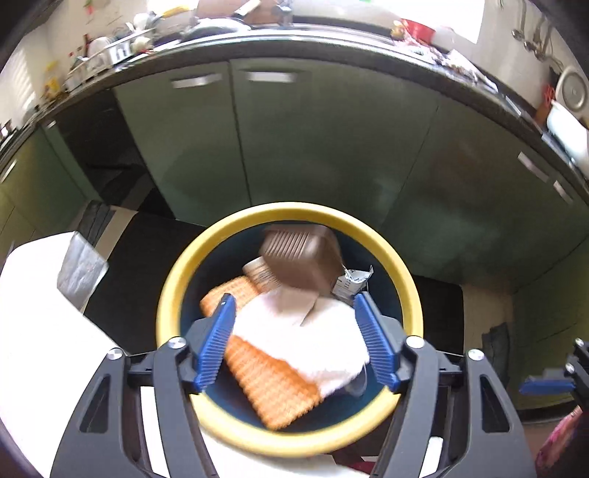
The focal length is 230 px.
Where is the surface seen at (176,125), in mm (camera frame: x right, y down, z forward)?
(-304, -309, 481)

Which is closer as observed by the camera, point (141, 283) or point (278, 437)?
point (278, 437)

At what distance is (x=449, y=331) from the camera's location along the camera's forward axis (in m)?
0.708

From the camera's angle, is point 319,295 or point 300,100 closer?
point 319,295

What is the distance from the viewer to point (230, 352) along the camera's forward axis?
0.562 feet

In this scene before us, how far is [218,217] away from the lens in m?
0.822

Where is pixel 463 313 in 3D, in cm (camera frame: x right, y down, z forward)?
(74.3, 30.5, 73.9)

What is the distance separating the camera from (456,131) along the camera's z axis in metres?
0.315

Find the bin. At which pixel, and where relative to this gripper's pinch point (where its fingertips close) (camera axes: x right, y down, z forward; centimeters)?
(173, 294), offset (-10.8, 1.2, 5.2)

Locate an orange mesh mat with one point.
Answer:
[271,386]

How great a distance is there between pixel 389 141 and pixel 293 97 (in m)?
0.210

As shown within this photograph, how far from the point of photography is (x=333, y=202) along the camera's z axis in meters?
0.599

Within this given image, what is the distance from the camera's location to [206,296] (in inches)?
8.09

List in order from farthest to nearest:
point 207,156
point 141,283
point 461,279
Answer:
point 141,283 > point 461,279 > point 207,156

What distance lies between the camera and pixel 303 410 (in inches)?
5.29

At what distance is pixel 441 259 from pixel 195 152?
2.832 ft

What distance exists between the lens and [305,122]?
415 millimetres

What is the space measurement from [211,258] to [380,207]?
1.565 ft

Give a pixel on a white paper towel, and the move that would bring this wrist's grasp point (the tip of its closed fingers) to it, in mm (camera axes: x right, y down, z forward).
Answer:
[306, 342], offset (10, 38, 24)
